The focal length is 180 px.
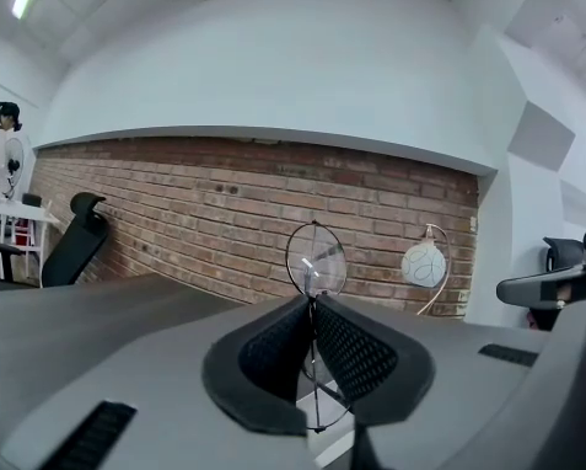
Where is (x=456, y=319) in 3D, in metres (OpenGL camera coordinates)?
(0.664, -0.382, -0.589)

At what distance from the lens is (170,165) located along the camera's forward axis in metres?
0.82

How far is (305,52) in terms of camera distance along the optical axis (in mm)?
565

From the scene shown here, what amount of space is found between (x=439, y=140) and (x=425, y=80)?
0.29m

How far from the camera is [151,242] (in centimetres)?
82.3

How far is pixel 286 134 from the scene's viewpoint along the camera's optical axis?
61.8 centimetres

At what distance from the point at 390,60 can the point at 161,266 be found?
1378mm

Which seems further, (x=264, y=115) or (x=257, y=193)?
(x=257, y=193)

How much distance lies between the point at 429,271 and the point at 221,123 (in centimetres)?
86.5

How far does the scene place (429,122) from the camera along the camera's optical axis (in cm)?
48.5

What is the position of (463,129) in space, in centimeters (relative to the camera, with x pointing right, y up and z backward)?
(64.4, 38.0, -45.8)

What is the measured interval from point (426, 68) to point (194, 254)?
1.30m

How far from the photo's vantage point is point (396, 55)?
495mm

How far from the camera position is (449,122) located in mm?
469

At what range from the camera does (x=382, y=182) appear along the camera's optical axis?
25.62 inches

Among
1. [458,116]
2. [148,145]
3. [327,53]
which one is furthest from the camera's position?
[148,145]

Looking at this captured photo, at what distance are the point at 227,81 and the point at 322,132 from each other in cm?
50.4

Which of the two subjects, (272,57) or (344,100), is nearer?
(344,100)

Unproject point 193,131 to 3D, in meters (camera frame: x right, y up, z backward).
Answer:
(-0.452, 0.442, -0.698)

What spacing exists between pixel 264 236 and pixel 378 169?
52.7cm

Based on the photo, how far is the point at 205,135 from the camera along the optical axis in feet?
2.39

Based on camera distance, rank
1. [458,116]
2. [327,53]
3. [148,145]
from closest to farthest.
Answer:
1. [458,116]
2. [327,53]
3. [148,145]

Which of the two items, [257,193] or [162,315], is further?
[257,193]
